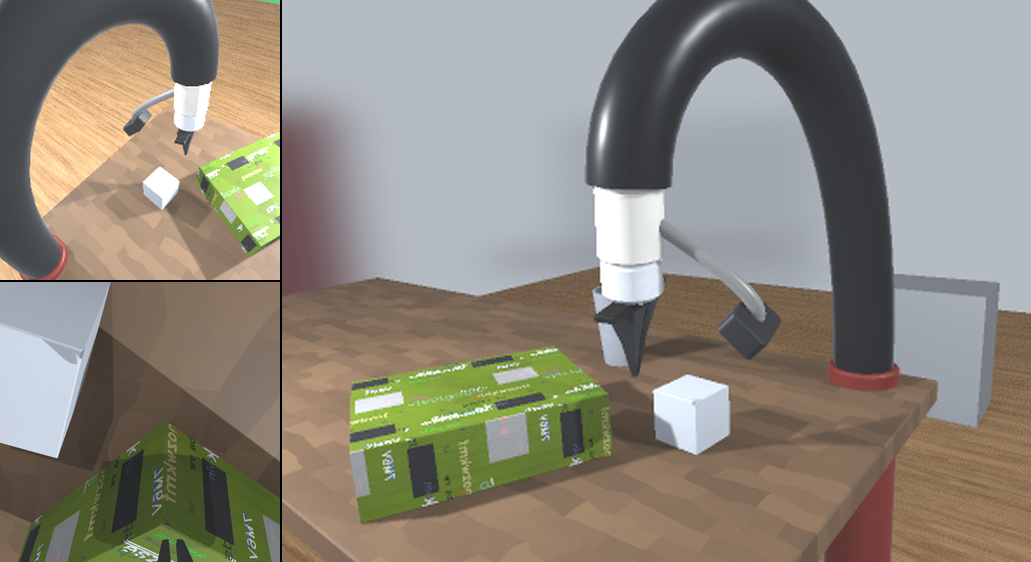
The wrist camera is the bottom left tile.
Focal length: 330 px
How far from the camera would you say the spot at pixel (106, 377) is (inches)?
Its depth is about 7.1 in.
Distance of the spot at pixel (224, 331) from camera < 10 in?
yep
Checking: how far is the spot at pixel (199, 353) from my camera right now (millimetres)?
It's 163 mm away.
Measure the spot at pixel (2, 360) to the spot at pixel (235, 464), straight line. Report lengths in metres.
I'd say 0.165 m.
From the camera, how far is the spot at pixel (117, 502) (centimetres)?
I'd say 19.2 cm.
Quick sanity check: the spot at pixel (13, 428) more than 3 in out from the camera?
yep
